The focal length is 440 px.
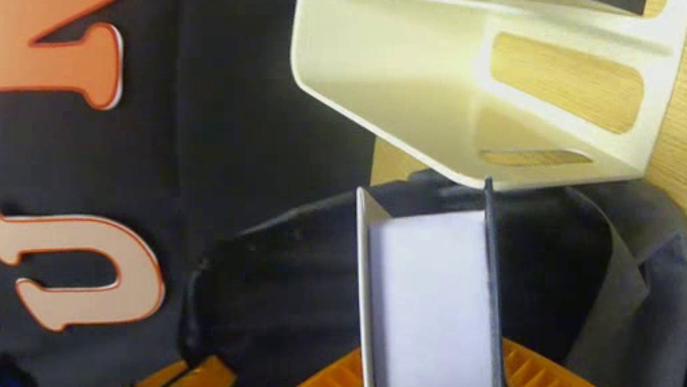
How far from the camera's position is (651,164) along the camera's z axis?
23.4 centimetres

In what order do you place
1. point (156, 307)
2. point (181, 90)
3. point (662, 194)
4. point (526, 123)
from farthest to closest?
point (156, 307)
point (181, 90)
point (526, 123)
point (662, 194)

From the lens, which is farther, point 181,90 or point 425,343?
point 181,90

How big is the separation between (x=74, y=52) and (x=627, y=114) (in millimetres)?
591

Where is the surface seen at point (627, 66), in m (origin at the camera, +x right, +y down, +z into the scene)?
(0.190, -0.097, 0.231)

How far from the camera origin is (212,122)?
0.557 meters

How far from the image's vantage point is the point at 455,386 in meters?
0.104

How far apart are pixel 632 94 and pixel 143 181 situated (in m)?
0.580

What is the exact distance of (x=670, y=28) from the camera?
0.190 metres

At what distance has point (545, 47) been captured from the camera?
0.300 metres

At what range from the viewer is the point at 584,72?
26.9 cm

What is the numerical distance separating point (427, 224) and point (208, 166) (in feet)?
1.667

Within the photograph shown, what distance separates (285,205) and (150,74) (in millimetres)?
296

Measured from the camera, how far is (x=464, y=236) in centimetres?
11.8

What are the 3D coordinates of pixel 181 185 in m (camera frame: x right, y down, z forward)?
(-0.232, -0.010, 0.579)

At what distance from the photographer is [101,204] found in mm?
545

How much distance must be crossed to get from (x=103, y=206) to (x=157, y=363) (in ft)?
1.229

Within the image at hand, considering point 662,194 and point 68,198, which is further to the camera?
point 68,198

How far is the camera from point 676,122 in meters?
0.207

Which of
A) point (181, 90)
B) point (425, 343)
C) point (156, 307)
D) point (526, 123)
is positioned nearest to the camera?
point (425, 343)

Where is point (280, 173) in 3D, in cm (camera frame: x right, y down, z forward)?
(-9.3, -3.2, 62.3)

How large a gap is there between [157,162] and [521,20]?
1.604 feet

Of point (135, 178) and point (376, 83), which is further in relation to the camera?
point (135, 178)
